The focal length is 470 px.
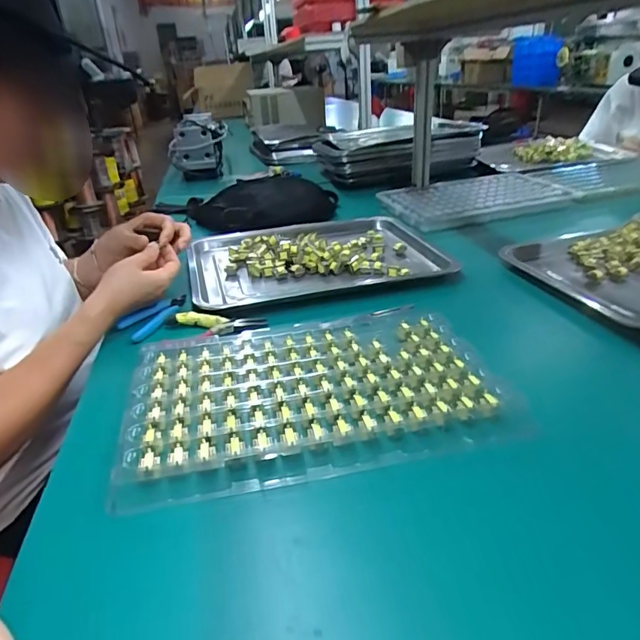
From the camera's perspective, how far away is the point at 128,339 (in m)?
0.563

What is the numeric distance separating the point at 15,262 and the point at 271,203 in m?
0.433

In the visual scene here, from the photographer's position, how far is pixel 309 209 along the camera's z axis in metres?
0.878

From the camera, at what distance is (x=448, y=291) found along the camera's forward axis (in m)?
0.630

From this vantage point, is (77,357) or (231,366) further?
(77,357)

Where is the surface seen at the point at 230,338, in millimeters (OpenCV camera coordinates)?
(-97, 20, 515)

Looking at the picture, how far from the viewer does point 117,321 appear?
0.569 meters

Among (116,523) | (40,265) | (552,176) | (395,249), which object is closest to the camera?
(116,523)

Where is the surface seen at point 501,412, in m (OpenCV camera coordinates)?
(0.156, 0.080, 0.406)

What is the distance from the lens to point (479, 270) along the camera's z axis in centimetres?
66.1

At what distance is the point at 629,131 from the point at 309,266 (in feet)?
3.571

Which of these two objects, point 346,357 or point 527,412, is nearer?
point 527,412

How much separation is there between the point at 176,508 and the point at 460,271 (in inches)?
18.81

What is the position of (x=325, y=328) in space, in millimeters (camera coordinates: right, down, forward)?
(6, 10, 535)

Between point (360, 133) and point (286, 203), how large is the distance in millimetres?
548

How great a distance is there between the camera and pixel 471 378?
1.446ft

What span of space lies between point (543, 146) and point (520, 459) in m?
1.067

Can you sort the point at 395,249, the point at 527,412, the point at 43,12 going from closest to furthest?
the point at 527,412
the point at 43,12
the point at 395,249

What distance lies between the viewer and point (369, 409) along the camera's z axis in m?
0.411

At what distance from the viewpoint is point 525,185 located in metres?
0.982

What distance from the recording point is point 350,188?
114.5 centimetres

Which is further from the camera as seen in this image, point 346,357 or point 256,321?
point 256,321

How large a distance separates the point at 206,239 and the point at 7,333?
1.165 feet
